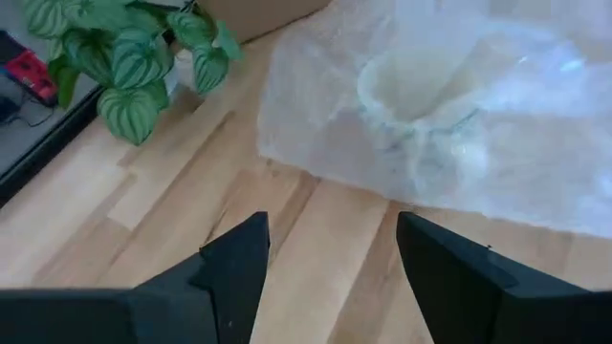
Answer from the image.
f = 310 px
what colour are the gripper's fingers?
black
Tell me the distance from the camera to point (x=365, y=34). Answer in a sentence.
The depth of point (x=365, y=34) is 23.3 centimetres.
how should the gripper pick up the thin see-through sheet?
pinch a loose edge or fold gently and lift slowly so it doesn't tear or drag anything along.
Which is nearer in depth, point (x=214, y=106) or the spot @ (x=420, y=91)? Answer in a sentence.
Depth-wise, of point (x=214, y=106) and the spot @ (x=420, y=91), the nearer is the spot @ (x=420, y=91).
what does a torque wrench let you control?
how tightly a bolt is turned
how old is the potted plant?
can't tell from the photo
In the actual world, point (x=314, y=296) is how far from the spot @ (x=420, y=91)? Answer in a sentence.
Taking depth into account, point (x=314, y=296) and the spot @ (x=420, y=91) are 17.6 centimetres apart.
